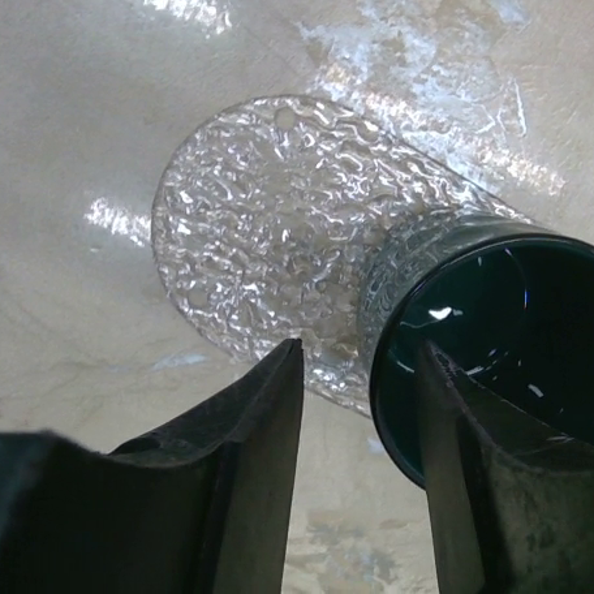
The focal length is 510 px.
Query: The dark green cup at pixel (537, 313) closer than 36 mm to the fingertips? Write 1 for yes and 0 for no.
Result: 0
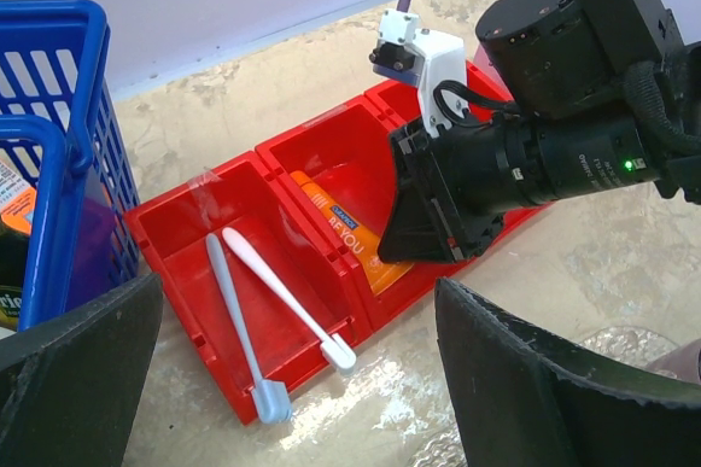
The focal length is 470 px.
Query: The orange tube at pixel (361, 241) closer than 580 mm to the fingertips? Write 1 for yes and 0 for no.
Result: 1
